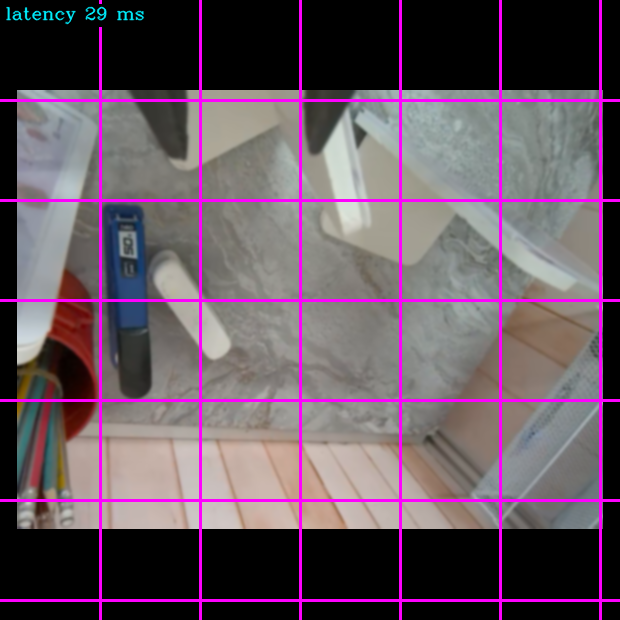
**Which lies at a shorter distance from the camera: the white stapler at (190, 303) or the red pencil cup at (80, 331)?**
red pencil cup

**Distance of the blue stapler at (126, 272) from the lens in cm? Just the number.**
28.8

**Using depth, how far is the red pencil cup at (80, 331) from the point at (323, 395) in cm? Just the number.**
34.5

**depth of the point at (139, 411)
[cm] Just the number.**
38.9

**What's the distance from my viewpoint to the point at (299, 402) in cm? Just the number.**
50.7

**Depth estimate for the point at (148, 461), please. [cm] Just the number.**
40.2

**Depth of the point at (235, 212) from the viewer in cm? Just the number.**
35.9

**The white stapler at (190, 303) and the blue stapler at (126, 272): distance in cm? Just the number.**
6.2

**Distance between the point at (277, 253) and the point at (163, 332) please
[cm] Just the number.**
14.1

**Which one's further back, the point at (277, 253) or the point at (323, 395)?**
point at (323, 395)

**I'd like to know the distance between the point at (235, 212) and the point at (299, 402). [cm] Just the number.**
25.7

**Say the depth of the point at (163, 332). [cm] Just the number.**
36.8

